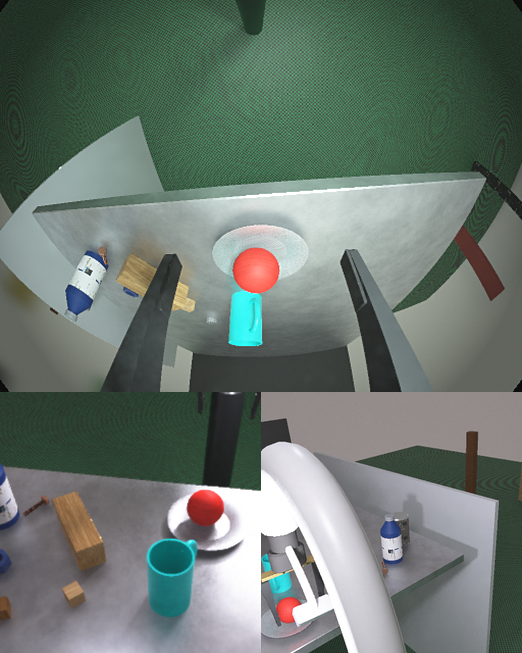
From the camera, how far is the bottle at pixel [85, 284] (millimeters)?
roughly 265 millimetres
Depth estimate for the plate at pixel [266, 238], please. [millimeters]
roughly 278 millimetres
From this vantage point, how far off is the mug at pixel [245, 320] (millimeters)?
roughly 332 millimetres
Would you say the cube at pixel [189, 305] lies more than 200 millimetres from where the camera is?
yep
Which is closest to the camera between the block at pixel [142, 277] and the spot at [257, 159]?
the block at pixel [142, 277]
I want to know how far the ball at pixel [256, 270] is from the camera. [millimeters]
roughly 238 millimetres
